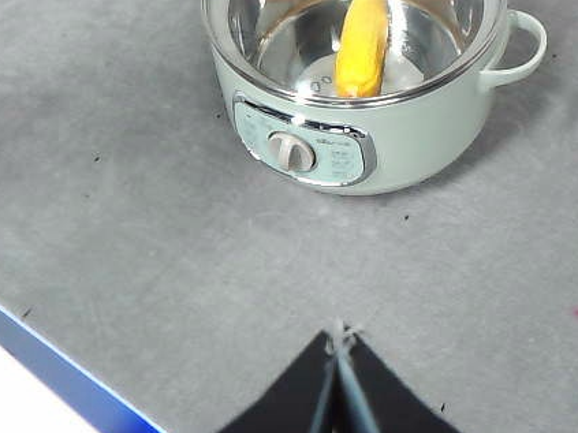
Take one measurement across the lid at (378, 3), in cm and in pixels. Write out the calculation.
Real size ≈ 23.9 cm
Opposite edges: (202, 3), (504, 3)
Size in pixels = 504 - 202 = 302 px
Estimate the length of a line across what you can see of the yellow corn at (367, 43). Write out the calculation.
Real size ≈ 3.9 cm
Opposite edges: (341, 39), (386, 46)
Size in pixels = sqrt((386 - 341)^2 + (46 - 39)^2) = 46 px
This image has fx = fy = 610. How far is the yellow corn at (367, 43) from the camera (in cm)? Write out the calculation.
Depth = focal length * real size / size in pixels = 610 * 3.9 / 46 = 51.7 cm
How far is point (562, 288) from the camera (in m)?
0.501
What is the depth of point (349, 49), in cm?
50.5
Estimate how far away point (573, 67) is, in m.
0.613
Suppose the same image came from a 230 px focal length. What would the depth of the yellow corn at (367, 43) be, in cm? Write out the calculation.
Depth = focal length * real size / size in pixels = 230 * 3.9 / 46 = 19.5 cm
